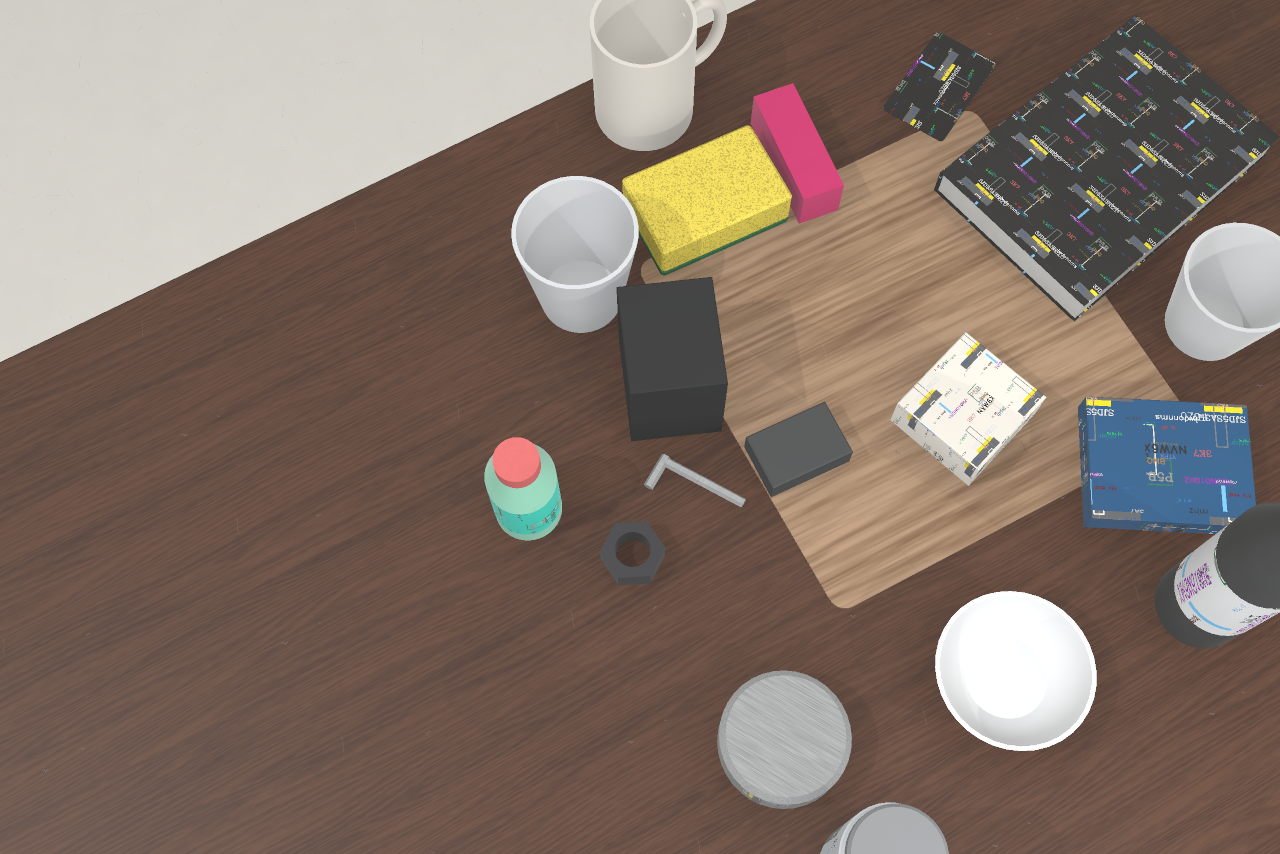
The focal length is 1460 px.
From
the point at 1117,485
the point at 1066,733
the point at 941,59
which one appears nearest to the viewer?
the point at 1066,733

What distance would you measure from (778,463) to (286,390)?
0.358 metres

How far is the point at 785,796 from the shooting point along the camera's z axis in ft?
3.011

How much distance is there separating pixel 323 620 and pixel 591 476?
0.209 m

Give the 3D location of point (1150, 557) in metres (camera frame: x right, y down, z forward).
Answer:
(0.352, 0.090, 1.007)

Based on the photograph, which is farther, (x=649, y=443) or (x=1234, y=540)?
(x=649, y=443)

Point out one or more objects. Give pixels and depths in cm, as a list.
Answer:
- cup [576,249]: 107.2 cm
- nut [626,535]: 99.9 cm

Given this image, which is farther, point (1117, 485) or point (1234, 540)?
point (1117, 485)

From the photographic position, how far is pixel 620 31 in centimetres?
109.2

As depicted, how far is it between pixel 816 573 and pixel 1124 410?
9.64 inches

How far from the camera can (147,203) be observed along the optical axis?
6.873ft

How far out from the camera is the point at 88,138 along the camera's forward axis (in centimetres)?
213.3

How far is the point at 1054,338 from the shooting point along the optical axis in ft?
3.487

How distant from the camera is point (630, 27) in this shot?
109.3cm

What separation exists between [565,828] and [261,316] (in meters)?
0.432

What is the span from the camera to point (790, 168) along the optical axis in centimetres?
107.1

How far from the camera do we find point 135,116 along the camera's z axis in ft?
7.039

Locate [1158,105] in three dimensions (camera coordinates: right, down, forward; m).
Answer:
(0.391, -0.242, 1.100)
